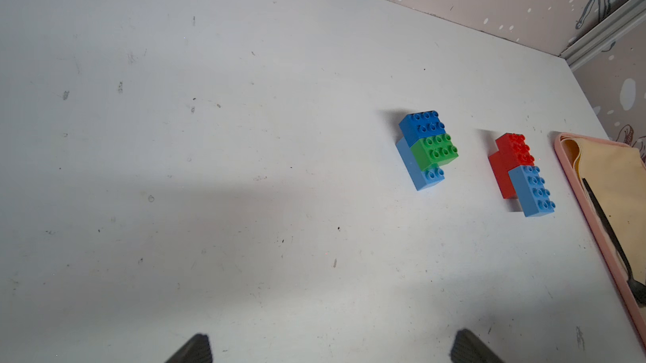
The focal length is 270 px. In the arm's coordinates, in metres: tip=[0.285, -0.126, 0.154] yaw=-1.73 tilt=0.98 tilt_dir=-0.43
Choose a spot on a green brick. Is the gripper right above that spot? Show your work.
Green brick: pixel (435, 152)
Spot straight below the gripper: (265, 337)
Error right in the image ≈ 0.170 m
Error up in the image ≈ 0.176 m
Image right, in the arm's axes = (cos(yaw), sin(yaw)) = (cos(-1.73), sin(-1.73)) = (-0.159, -0.987)
Image up, in the arm's axes = (-sin(yaw), cos(yaw)) = (0.987, -0.159)
Move = error right · image right + error up · image up = 0.170 · (-0.159, -0.987) + 0.176 · (0.987, -0.159) = (0.147, -0.196) m
Goal = tip + move = (0.285, -0.126) + (0.147, -0.196) = (0.432, -0.322) m
Length of the move = √(0.147² + (-0.196)²) = 0.245 m
Lined up (within 0.02 m)? 0.245 ≥ 0.02, so no
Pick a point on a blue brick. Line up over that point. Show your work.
Blue brick: pixel (533, 195)
Spot straight below the gripper: (265, 337)
Error right in the image ≈ 0.321 m
Error up in the image ≈ 0.149 m
Image right, in the arm's axes = (cos(yaw), sin(yaw)) = (cos(-1.73), sin(-1.73)) = (-0.159, -0.987)
Image up, in the arm's axes = (-sin(yaw), cos(yaw)) = (0.987, -0.159)
Move = error right · image right + error up · image up = 0.321 · (-0.159, -0.987) + 0.149 · (0.987, -0.159) = (0.096, -0.341) m
Goal = tip + move = (0.285, -0.126) + (0.096, -0.341) = (0.381, -0.467) m
Length of the move = √(0.096² + (-0.341)²) = 0.354 m
Lined up before moving (within 0.02 m)? 0.354 ≥ 0.02, so no
